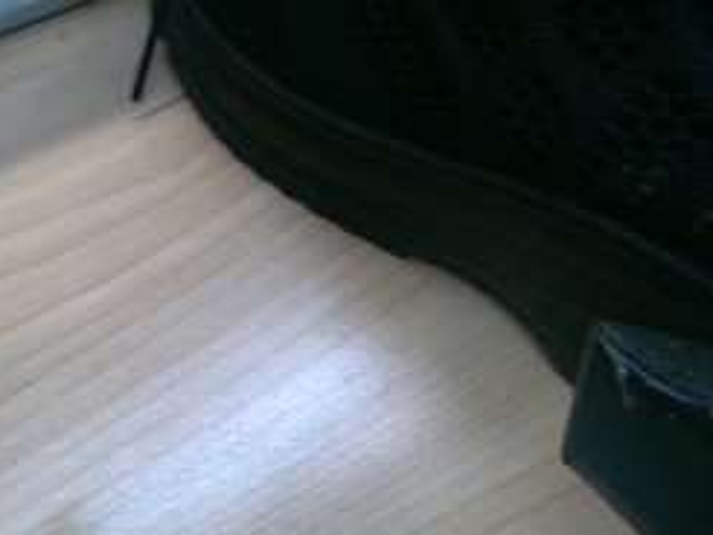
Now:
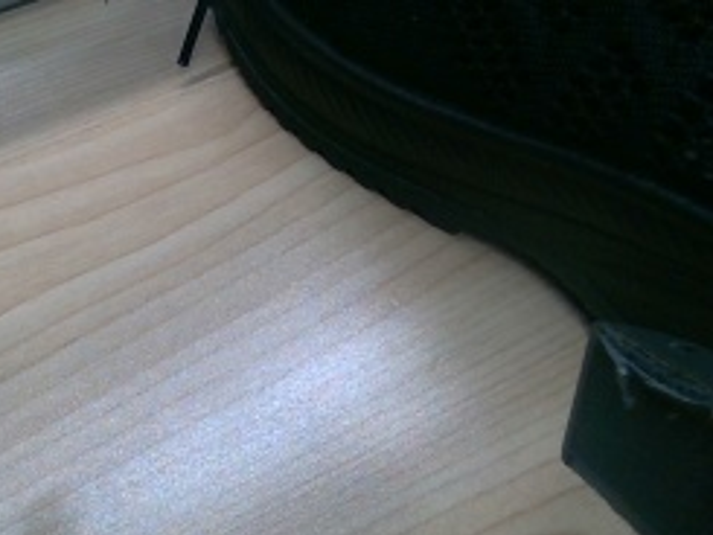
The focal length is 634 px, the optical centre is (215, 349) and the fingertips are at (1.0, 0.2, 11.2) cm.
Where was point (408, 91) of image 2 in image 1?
[350, 122]
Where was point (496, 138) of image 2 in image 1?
[434, 167]
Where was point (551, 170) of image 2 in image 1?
[488, 197]
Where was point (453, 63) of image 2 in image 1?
[388, 95]
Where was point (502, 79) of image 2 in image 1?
[434, 111]
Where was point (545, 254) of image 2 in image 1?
[493, 277]
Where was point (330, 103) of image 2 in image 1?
[277, 134]
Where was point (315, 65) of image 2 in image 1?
[261, 98]
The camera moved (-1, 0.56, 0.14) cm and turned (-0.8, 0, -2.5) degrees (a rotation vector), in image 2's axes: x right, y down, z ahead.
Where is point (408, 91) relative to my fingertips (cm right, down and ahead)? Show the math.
In image 1: (350, 122)
Lens distortion: small
With the camera's turn undone = (350, 122) rotated by (0.8, 0, 2.5) degrees = (361, 118)
Disparity in x = 361 - 408 = -47 px
Pixels from centre = 361 - 215 = 146 px
Depth = (focal length * move right - pixels from centre * move ahead) / disparity = (634 * (-1) - 146 * 0.14) / (-47) = (-634 - 20.44) / (-47) = -654.44 / (-47) = 13.9 cm
Right of the camera = (x - centre x) * depth / focal length = (408 - 215) * 13.9 / 634 = 4.2 cm
Down from the camera = (y - centre y) * depth / focal length = (91 - 349) * 13.9 / 634 = -5.7 cm
Offset = (right, down, depth) - fingertips = (4.2, -5.7, 13.9) - (1.0, 0.2, 11.2) = (3.2, -5.9, 2.7) cm
Between the fingers? no
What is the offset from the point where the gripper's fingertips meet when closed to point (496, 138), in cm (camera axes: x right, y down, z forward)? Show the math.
In image 1: (434, 167)
Lens distortion: small
With the camera's turn undone = (434, 167) rotated by (0.8, 0, 2.5) degrees = (443, 167)
Disparity in x = 443 - 496 = -53 px
Pixels from centre = 443 - 215 = 228 px
Depth = (focal length * move right - pixels from centre * move ahead) / disparity = (634 * (-1) - 228 * 0.14) / (-53) = (-634 - 31.92) / (-53) = -665.92 / (-53) = 12.6 cm
Right of the camera = (x - centre x) * depth / focal length = (496 - 215) * 12.6 / 634 = 5.6 cm
Down from the camera = (y - centre y) * depth / focal length = (138 - 349) * 12.6 / 634 = -4.2 cm
Offset = (right, down, depth) - fingertips = (5.6, -4.2, 12.6) - (1.0, 0.2, 11.2) = (4.6, -4.4, 1.4) cm
Between the fingers? no
